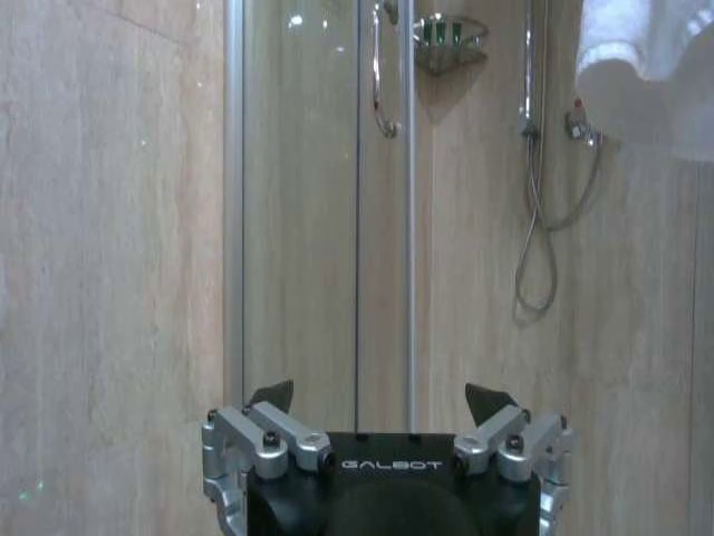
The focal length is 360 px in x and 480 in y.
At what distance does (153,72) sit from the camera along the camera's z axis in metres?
0.717

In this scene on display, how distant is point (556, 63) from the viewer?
1.172m

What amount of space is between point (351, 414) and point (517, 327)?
0.845 metres

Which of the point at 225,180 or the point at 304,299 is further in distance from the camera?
the point at 225,180

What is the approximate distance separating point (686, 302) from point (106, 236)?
1356 millimetres

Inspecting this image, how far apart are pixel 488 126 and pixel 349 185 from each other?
0.915 meters

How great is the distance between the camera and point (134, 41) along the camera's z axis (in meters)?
0.692

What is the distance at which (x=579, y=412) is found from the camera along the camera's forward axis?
111.3 centimetres

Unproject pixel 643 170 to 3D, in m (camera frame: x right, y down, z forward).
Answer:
(0.786, -0.211, 1.020)

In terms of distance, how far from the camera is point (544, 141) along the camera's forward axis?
1192 millimetres

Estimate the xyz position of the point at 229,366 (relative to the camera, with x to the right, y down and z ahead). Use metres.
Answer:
(-0.301, 0.162, 0.813)

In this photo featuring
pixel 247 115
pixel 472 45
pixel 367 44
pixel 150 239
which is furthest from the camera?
pixel 472 45

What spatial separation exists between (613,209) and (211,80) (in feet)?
3.660

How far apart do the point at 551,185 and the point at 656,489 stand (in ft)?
2.316

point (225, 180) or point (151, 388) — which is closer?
point (151, 388)

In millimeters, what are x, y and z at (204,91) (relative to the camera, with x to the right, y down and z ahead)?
(-347, -294, 790)

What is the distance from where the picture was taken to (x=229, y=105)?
0.815 meters

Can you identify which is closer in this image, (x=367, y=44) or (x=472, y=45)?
(x=367, y=44)

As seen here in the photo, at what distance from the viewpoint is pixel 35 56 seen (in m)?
0.592

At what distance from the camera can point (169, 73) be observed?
737 mm

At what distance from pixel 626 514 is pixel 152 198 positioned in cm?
136.5

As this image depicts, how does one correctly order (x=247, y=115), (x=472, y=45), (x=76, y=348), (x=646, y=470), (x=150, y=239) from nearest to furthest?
(x=76, y=348) < (x=150, y=239) < (x=247, y=115) < (x=646, y=470) < (x=472, y=45)

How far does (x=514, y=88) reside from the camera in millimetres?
1260
